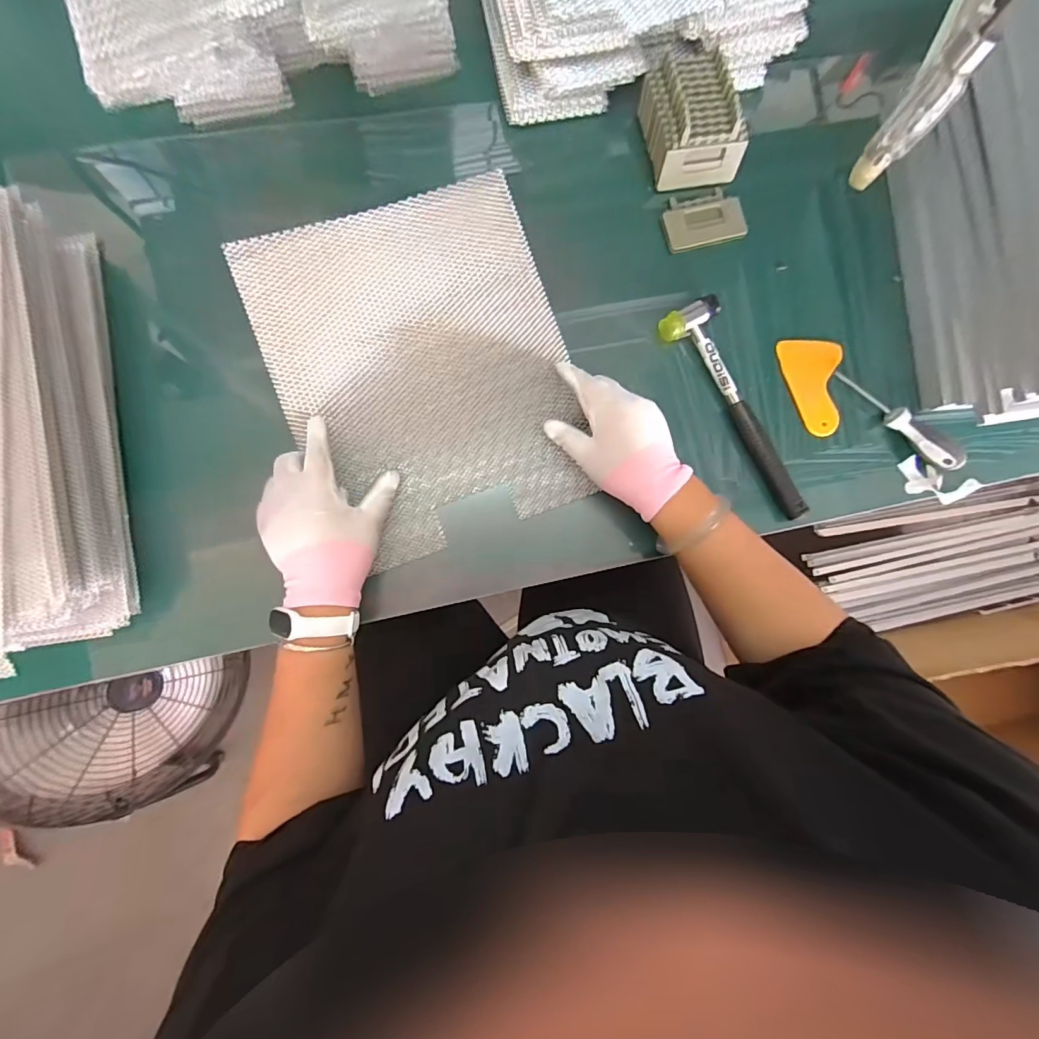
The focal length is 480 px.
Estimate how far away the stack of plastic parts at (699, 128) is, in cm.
49.0
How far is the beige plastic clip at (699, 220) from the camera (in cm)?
50.8
